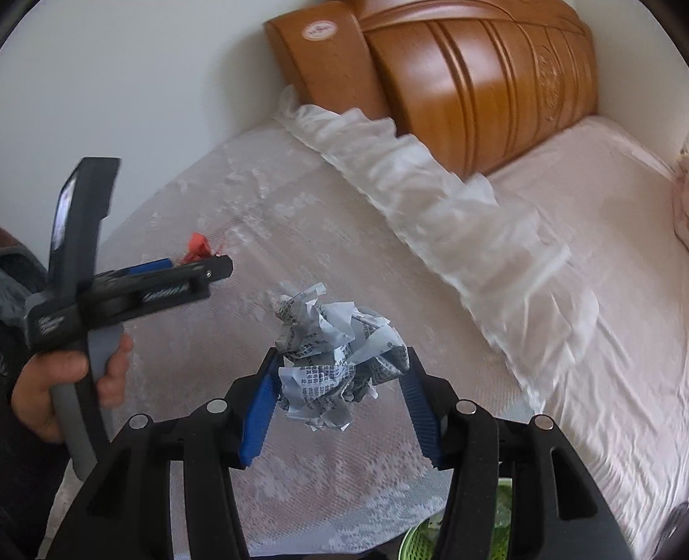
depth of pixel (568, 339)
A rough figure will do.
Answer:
I'd estimate 5 in.
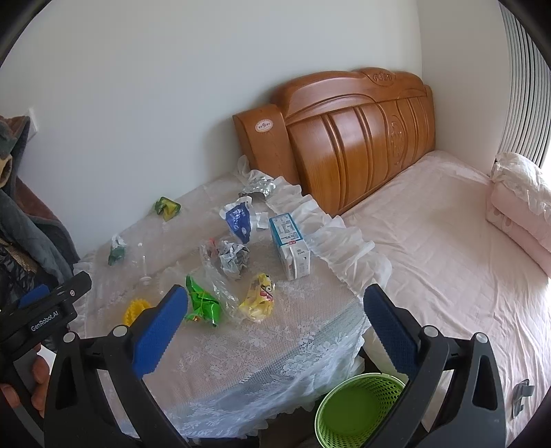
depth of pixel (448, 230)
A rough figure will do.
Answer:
I'd estimate 28 in.
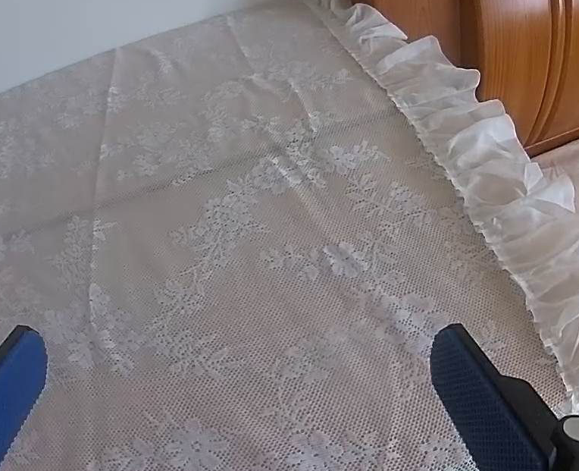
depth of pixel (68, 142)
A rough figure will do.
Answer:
I'd estimate 17 in.
